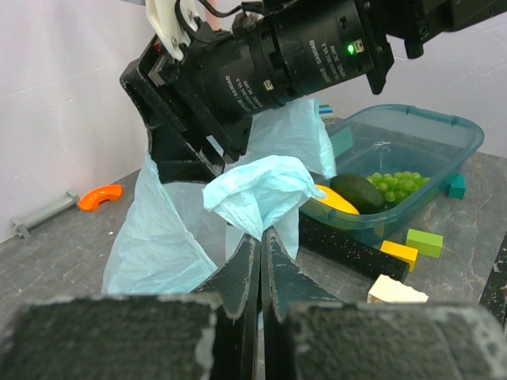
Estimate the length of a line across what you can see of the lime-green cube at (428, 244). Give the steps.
Physical span: about 5.0 cm
Edge pixels: (407, 239), (441, 247)
Span in pixels = sqrt((441 - 407)^2 + (247 - 239)^2) = 35 px
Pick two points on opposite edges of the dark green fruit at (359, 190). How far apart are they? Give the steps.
Physical span: about 4.7 cm
Edge pixels: (350, 202), (368, 181)
Span in pixels = sqrt((368 - 350)^2 + (202 - 181)^2) = 28 px
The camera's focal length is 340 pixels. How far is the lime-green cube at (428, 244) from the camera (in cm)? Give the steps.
Depth = focal length * physical span / span in pixels = 340 * 5.0 / 35 = 48.6 cm
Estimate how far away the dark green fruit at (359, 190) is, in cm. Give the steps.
Depth = focal length * physical span / span in pixels = 340 * 4.7 / 28 = 57.1 cm
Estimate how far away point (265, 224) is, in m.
0.134
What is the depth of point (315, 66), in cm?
20.0
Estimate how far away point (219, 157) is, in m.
0.261
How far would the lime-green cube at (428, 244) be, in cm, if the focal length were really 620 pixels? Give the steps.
Depth = focal length * physical span / span in pixels = 620 * 5.0 / 35 = 88.6 cm
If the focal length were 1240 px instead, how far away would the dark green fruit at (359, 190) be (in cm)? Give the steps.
Depth = focal length * physical span / span in pixels = 1240 * 4.7 / 28 = 208.1 cm
